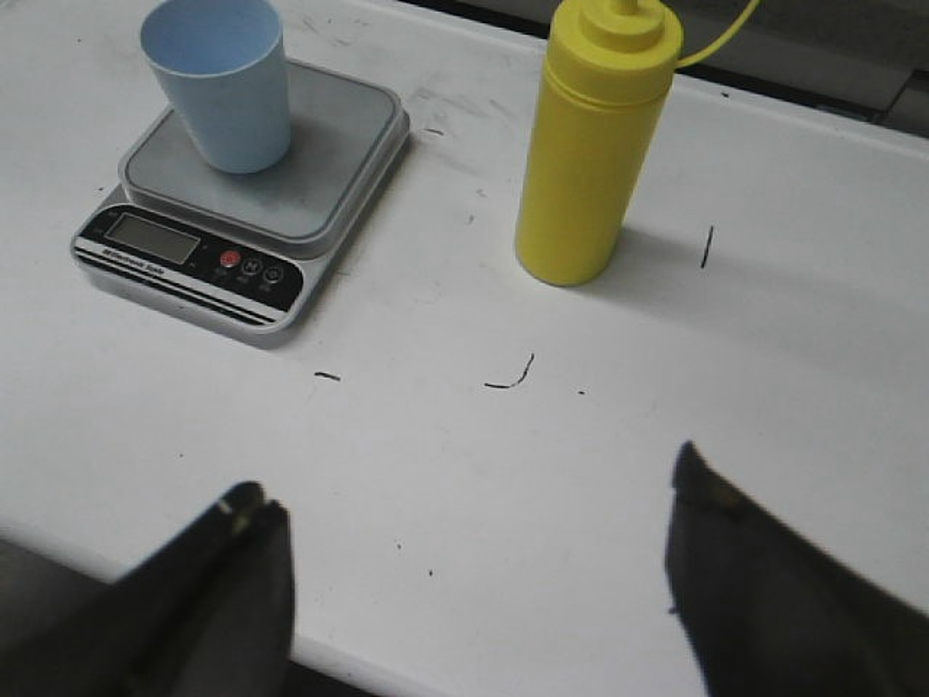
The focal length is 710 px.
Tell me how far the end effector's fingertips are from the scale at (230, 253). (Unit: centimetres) From the end effector fingertips to the scale at (230, 253) it is 35.3 cm.
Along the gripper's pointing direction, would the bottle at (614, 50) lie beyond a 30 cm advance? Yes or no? no
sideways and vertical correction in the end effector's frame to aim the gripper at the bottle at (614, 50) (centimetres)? The sideways and vertical offset from the gripper's axis to the bottle at (614, 50) is 6.4 cm right and 7.6 cm up.
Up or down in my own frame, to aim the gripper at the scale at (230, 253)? In the end effector's frame, the vertical direction toward the scale at (230, 253) is down.
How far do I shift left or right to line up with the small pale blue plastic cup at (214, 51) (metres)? The left/right displacement of the small pale blue plastic cup at (214, 51) relative to the tool tip is 0.148 m left.
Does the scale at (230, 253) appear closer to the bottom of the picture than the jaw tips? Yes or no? No.
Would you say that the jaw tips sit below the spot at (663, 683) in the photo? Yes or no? No.
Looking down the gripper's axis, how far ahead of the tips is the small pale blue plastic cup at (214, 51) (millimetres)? Projected onto the approach axis, the distance from the fingertips to the small pale blue plastic cup at (214, 51) comes to 347 mm.
